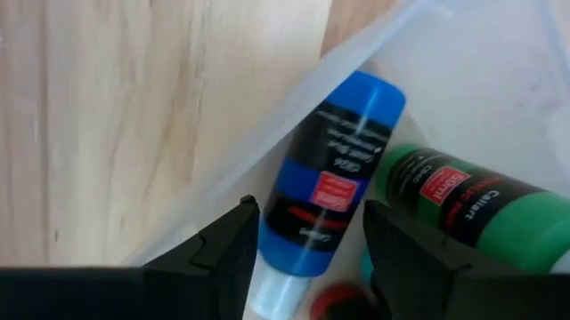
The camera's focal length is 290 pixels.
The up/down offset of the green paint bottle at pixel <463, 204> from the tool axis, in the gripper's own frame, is 16 mm up.
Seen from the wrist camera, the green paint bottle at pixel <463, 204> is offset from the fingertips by 40 mm right.
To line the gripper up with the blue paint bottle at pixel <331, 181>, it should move 4 mm right and 17 mm up.
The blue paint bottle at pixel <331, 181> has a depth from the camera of 95 mm.
